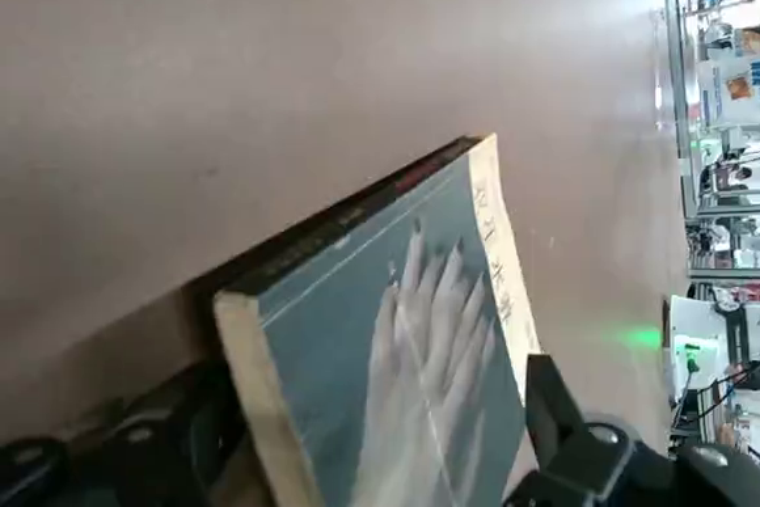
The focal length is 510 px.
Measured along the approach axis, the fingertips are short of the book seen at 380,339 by 10 millimeters.
